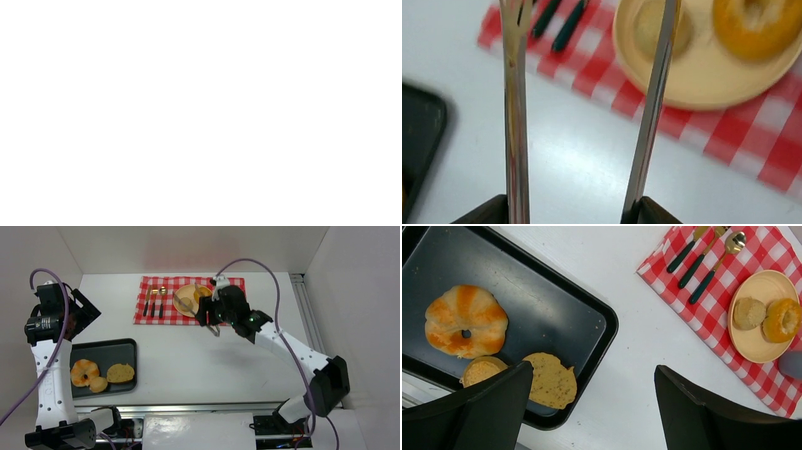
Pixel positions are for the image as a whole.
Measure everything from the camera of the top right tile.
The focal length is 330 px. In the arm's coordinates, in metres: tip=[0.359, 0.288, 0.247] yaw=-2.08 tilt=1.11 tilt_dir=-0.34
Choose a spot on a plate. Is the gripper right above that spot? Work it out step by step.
Plate: pixel (705, 88)
Where the gripper would land: (644, 220)
Error right in the picture ≈ 0.071 m
Error up in the picture ≈ 0.137 m
Picture right, in the arm's axes = (cos(yaw), sin(yaw)) = (cos(-2.08), sin(-2.08)) = (-0.487, -0.873)
Picture up, in the arm's axes = (-sin(yaw), cos(yaw)) = (0.873, -0.487)
Move = error right · picture right + error up · picture up = 0.071 · (-0.487, -0.873) + 0.137 · (0.873, -0.487) = (0.085, -0.129) m
New position = tip + move = (0.359, 0.288) + (0.085, -0.129) = (0.444, 0.159) m
Distance to move = √(0.085² + (-0.129)²) = 0.154 m
Lined up (within 0.02 m)? 0.154 ≥ 0.02, so no
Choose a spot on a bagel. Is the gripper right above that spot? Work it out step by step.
Bagel: pixel (759, 7)
Where the gripper would land: (644, 220)
Error right in the picture ≈ 0.126 m
Error up in the picture ≈ 0.202 m
Picture right, in the arm's axes = (cos(yaw), sin(yaw)) = (cos(-2.08), sin(-2.08)) = (-0.487, -0.873)
Picture up, in the arm's axes = (-sin(yaw), cos(yaw)) = (0.873, -0.487)
Move = error right · picture right + error up · picture up = 0.126 · (-0.487, -0.873) + 0.202 · (0.873, -0.487) = (0.115, -0.208) m
New position = tip + move = (0.359, 0.288) + (0.115, -0.208) = (0.474, 0.080) m
Distance to move = √(0.115² + (-0.208)²) = 0.238 m
Lined up (within 0.02 m)? 0.238 ≥ 0.02, so no
